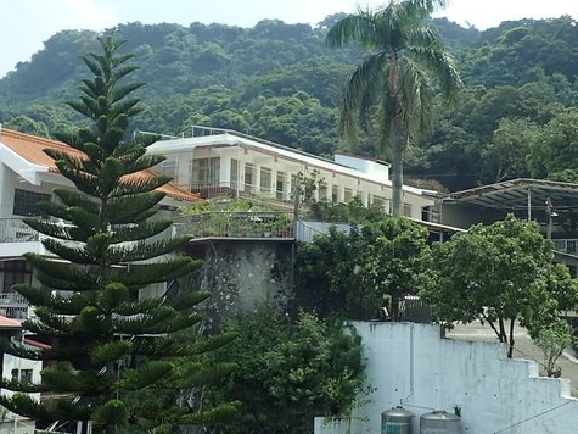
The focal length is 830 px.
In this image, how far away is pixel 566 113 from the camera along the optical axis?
96.4ft

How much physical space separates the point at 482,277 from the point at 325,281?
404 centimetres

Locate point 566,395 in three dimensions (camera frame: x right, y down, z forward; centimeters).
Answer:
(394, 253, 1187)

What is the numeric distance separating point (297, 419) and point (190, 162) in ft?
33.6

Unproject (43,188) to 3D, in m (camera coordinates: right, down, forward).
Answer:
(-5.97, -0.70, 20.31)

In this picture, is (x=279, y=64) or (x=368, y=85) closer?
(x=368, y=85)

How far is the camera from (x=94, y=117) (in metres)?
10.6

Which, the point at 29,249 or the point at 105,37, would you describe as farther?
the point at 29,249

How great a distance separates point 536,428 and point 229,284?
7097 mm

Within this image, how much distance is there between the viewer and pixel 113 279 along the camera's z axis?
33.6ft

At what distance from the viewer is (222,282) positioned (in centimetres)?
1731

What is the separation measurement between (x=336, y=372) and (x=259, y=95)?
33907 millimetres

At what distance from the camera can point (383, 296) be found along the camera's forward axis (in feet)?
52.1

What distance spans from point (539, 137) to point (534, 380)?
18.6 m

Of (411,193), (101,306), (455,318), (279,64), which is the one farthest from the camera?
(279,64)

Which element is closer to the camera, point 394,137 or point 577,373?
point 577,373

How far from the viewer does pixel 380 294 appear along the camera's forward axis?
15812mm

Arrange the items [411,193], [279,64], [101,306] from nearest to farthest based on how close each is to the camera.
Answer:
[101,306], [411,193], [279,64]

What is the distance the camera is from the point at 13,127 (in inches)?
1599

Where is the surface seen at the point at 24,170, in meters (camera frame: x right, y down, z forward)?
(-6.13, -1.09, 19.42)

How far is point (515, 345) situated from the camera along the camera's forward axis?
16.2 meters

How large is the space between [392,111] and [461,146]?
16631 millimetres

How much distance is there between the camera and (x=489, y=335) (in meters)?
17.9
